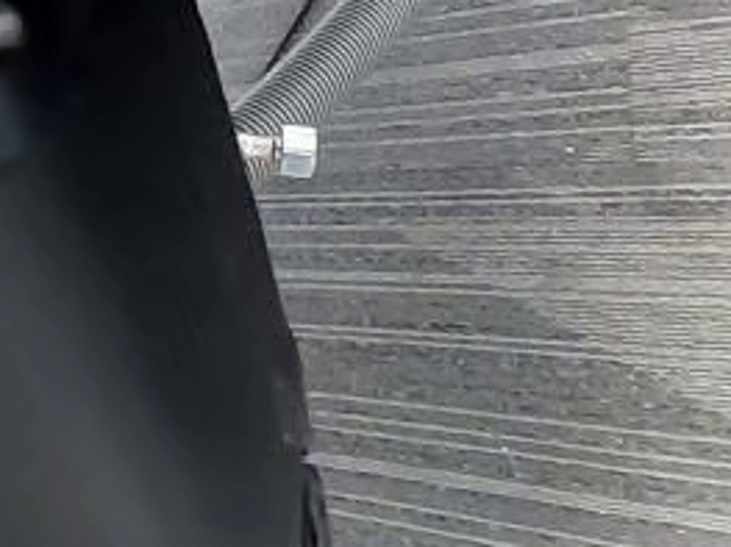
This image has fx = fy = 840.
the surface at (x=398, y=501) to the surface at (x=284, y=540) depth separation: 65.8 cm.
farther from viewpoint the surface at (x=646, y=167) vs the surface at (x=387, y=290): The surface at (x=387, y=290).
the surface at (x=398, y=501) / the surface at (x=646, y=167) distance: 34.2 cm.
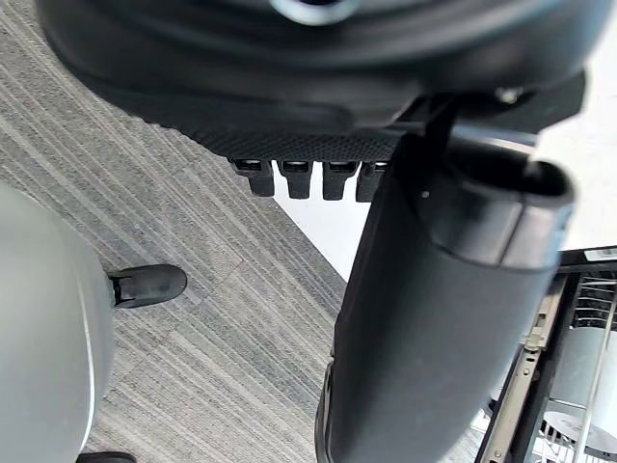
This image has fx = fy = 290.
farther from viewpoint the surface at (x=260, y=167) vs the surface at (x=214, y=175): The surface at (x=214, y=175).
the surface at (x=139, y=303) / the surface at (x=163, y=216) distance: 16.1 cm.
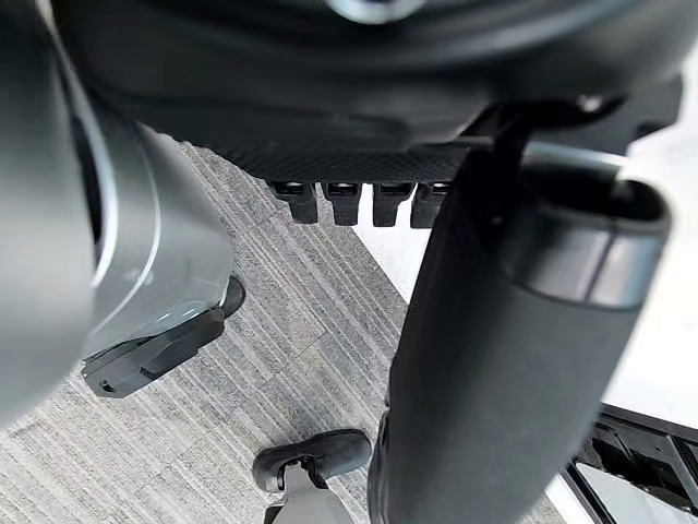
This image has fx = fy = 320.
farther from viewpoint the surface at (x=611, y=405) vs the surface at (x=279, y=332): The surface at (x=279, y=332).
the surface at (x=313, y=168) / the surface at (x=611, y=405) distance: 40.1 cm.
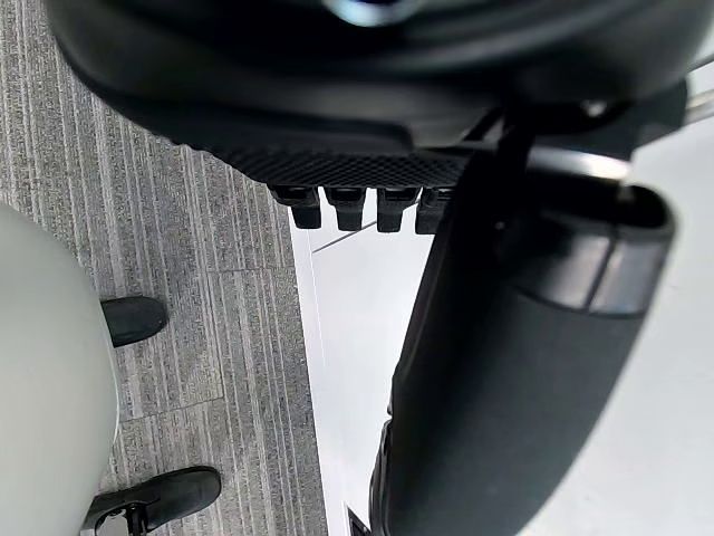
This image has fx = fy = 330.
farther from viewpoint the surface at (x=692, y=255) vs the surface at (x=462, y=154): The surface at (x=692, y=255).
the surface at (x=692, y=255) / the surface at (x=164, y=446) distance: 64.4 cm.
